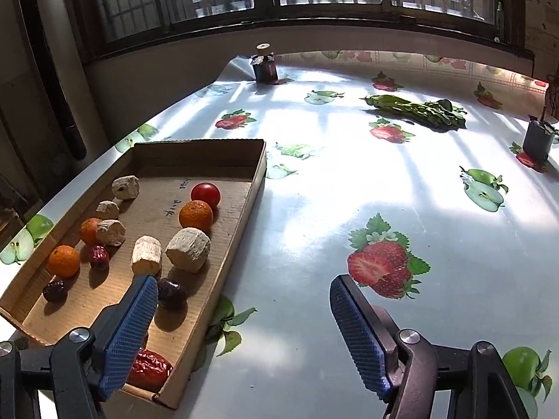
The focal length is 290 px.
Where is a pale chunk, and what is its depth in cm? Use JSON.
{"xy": [189, 248], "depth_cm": 22.6}
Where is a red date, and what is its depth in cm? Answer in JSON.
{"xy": [151, 369], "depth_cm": 15.5}
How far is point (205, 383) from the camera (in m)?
0.165
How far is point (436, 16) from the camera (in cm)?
88.6
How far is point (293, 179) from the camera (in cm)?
33.1
